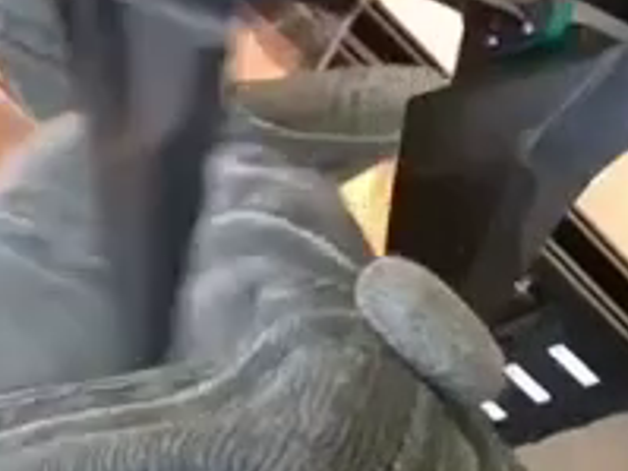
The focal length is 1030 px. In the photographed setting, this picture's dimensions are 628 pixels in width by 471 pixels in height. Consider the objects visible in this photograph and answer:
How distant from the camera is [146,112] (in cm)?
15.2

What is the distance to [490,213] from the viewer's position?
0.183m

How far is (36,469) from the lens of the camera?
94 millimetres

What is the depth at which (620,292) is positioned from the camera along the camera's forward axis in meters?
0.769

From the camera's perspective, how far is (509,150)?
18.6 centimetres

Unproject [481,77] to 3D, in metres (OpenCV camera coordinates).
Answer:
(0.032, -0.029, 0.203)

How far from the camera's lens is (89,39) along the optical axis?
0.163 m

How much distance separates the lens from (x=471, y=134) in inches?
7.75

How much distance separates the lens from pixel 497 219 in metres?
0.182

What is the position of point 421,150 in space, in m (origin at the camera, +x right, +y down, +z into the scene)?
(0.021, -0.016, 0.208)

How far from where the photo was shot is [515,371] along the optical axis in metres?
0.774
